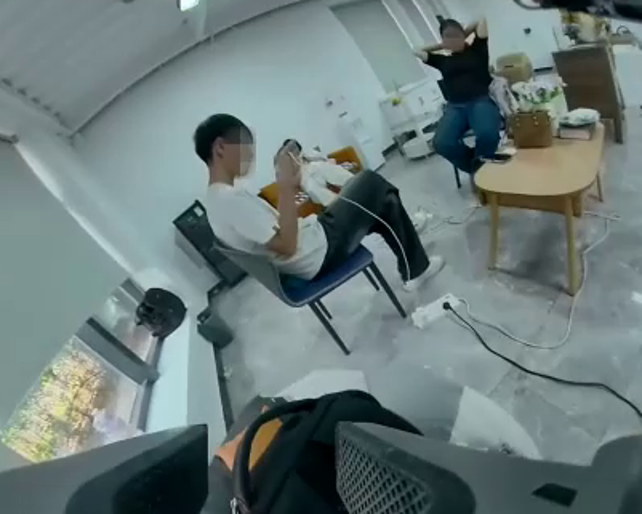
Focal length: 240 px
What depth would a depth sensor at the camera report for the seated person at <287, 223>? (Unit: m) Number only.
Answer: 0.98
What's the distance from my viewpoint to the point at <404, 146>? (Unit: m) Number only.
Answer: 3.49
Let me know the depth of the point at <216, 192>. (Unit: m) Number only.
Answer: 0.93
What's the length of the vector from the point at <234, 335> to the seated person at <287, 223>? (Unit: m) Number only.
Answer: 1.66
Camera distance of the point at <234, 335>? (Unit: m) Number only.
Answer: 2.19
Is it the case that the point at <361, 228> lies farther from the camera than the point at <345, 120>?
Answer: no
